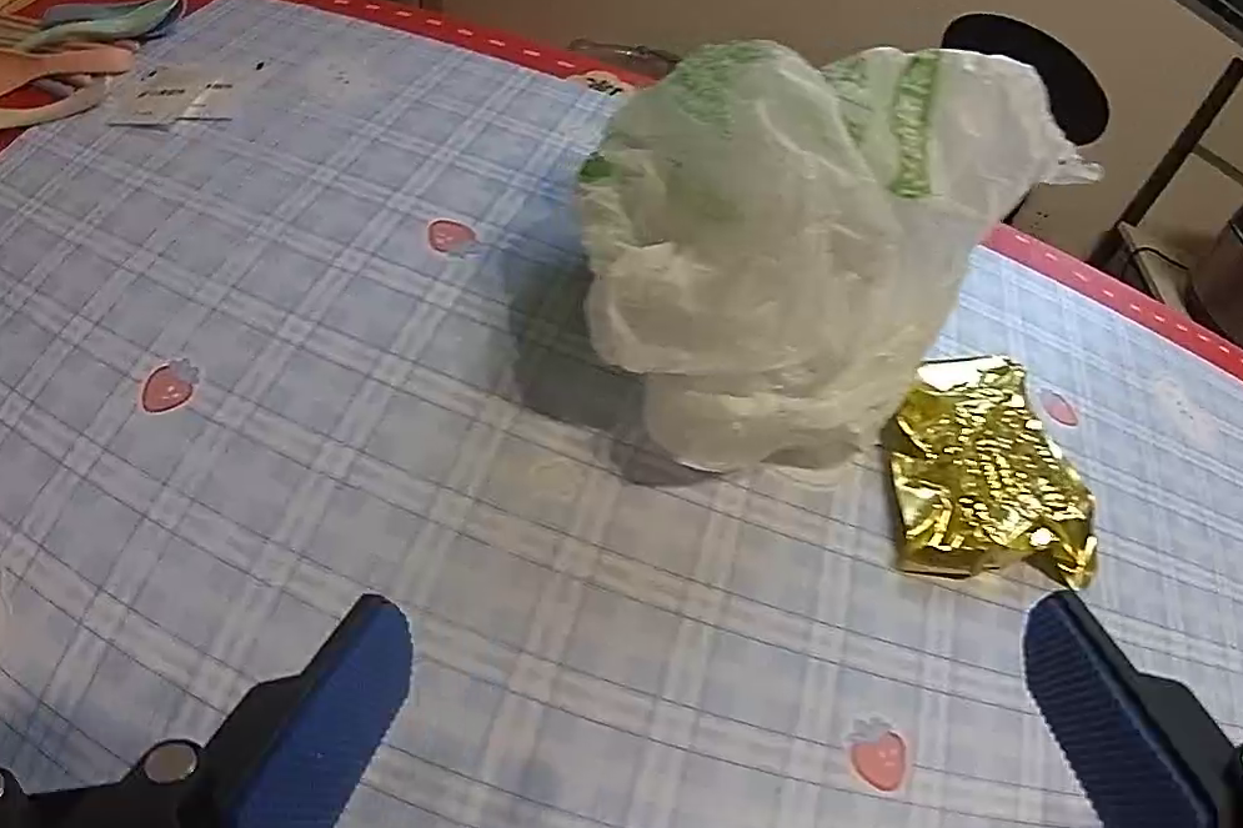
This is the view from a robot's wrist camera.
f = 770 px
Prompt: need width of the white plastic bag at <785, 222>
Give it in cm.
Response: About 16.7 centimetres across.

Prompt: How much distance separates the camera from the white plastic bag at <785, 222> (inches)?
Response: Roughly 10.2 inches from the viewpoint.

